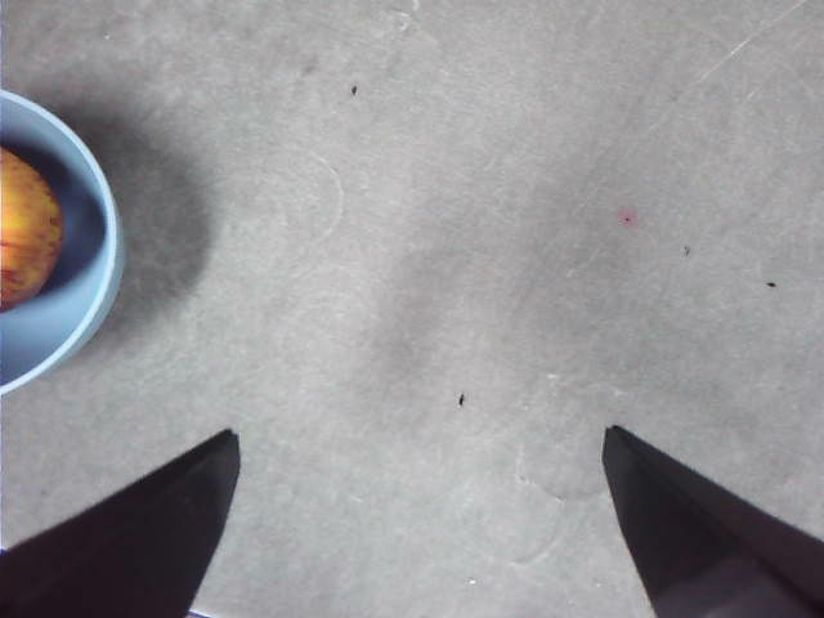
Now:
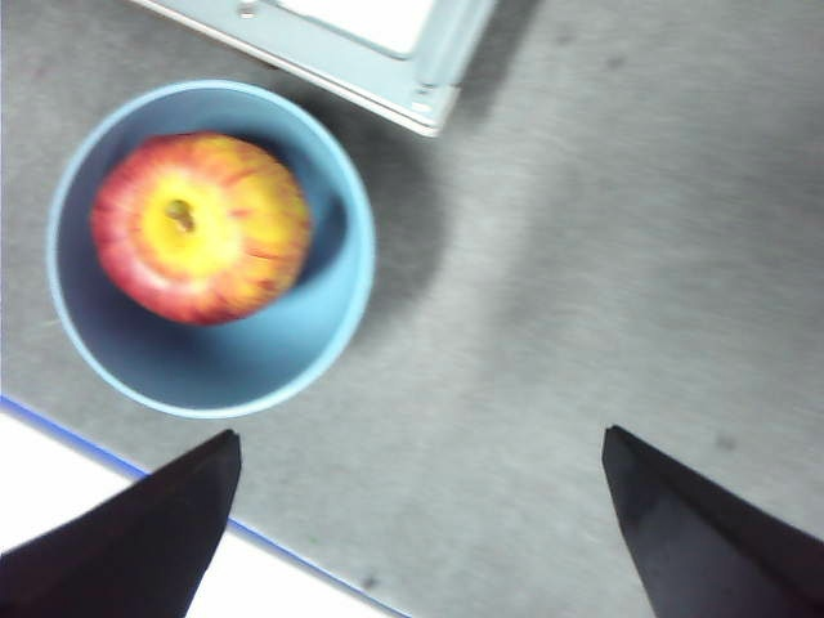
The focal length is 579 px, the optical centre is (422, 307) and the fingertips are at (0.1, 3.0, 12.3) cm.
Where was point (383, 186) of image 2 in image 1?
[145, 191]
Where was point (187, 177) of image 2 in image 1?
out of view
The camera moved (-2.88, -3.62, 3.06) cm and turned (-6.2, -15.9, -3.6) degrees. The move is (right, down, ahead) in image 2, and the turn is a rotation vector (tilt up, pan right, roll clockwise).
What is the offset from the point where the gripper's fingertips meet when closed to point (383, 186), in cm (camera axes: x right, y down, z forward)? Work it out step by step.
Same point in image 1: (145, 191)
Lens distortion: small
Without the rotation = (145, 191) rotated by (6.2, 15.9, 3.6) degrees = (328, 125)
Shift in y = 125 - 186 = -61 px
Pixels from centre = 125 - 307 = -182 px
Depth = (focal length * move down - pixels from centre * move ahead) / shift = (579 * (-3.62) - (-182) * 3.06) / (-61) = (-2095.98 - (-556.92)) / (-61) = -1539.06 / (-61) = 25.2 cm
Right of the camera = (x - centre x) * depth / focal length = (383 - 422) * 25.2 / 579 = -1.7 cm
Down from the camera = (y - centre y) * depth / focal length = (186 - 307) * 25.2 / 579 = -5.3 cm
From the fingertips = (right, down, depth) - fingertips = (-1.7, -5.3, 25.2) - (0.1, 3.0, 12.3) = (-1.8, -8.3, 12.9) cm
Between the fingers? no
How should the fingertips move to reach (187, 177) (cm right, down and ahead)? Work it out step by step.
Same point in image 1: out of view, so can't triangulate
Depth by eye: about 19.8 cm
Right of the camera = (x - centre x) * depth / focal length = (187 - 422) * 19.8 / 579 = -8.0 cm
Down from the camera = (y - centre y) * depth / focal length = (177 - 307) * 19.8 / 579 = -4.4 cm
From the fingertips = (right, down, depth) - fingertips = (-8.0, -4.4, 19.8) - (0.1, 3.0, 12.3) = (-8.1, -7.4, 7.5) cm
Between the fingers? no
